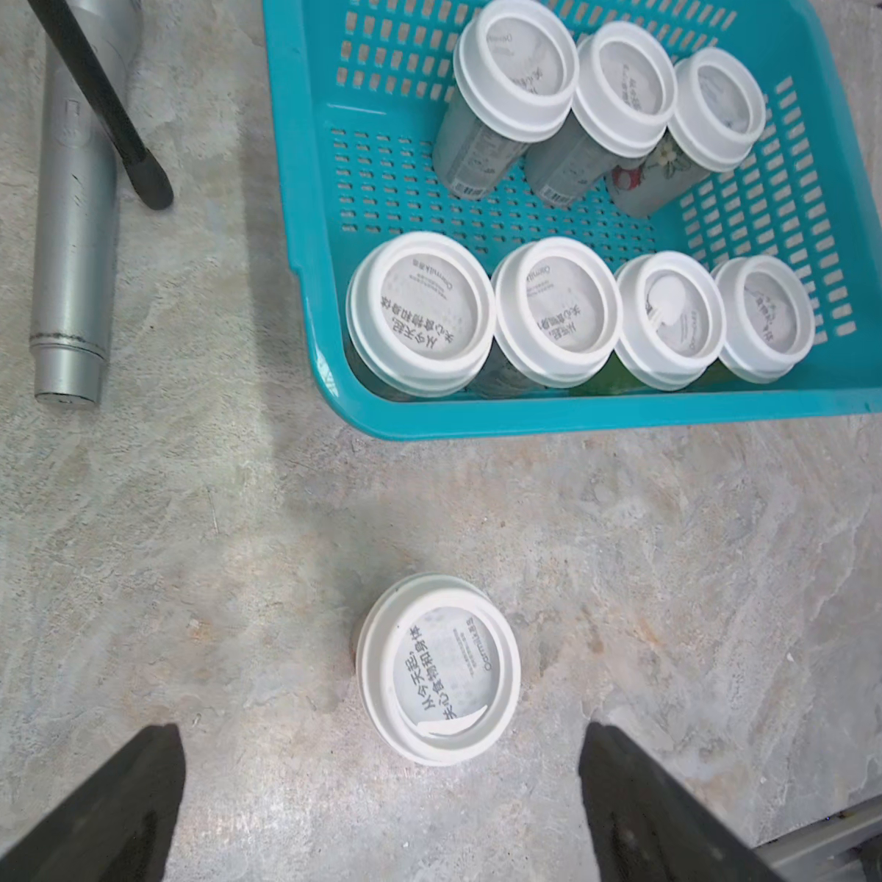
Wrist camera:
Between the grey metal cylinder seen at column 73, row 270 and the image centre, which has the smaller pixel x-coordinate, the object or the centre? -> the object
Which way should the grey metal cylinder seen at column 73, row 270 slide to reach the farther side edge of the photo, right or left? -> right
